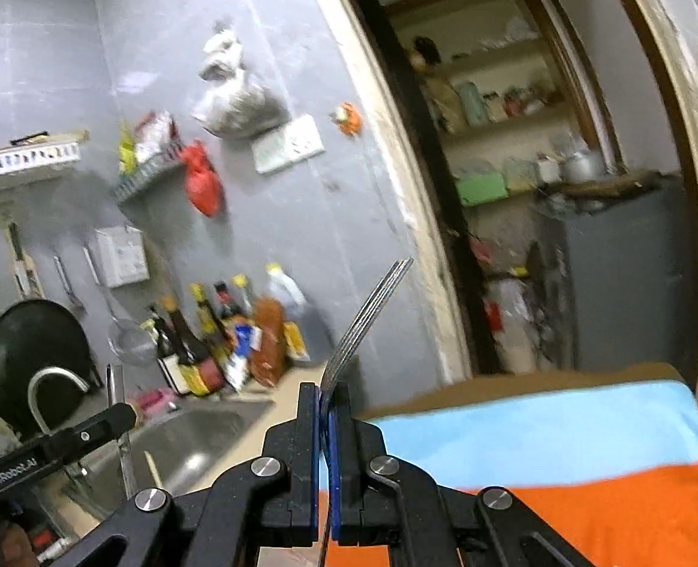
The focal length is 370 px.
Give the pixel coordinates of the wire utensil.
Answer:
(125, 452)

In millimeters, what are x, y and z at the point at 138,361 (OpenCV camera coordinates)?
(-571, 211, 870)

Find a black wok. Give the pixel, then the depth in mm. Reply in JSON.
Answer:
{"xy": [36, 356], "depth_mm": 584}

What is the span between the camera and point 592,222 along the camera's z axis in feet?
2.96

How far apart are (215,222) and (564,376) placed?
0.87m

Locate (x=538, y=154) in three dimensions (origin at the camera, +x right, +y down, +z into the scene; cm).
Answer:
(102.3, -68.6, 169.7)

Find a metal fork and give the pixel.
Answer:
[366, 314]

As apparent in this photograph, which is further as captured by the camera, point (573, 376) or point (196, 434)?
point (196, 434)

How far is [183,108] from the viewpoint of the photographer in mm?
858

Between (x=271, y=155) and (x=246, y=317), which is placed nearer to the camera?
(x=271, y=155)

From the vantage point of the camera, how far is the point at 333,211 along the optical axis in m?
0.81

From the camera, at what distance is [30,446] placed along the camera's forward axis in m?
0.11

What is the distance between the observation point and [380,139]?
0.72 m

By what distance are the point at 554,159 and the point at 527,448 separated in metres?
1.71

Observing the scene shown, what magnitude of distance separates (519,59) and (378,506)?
2228 millimetres

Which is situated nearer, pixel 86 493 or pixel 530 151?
pixel 86 493

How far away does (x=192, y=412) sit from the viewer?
0.80m

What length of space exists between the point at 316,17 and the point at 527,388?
32.84 inches

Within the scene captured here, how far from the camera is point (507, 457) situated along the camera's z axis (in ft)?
1.22

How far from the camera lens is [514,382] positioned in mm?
496
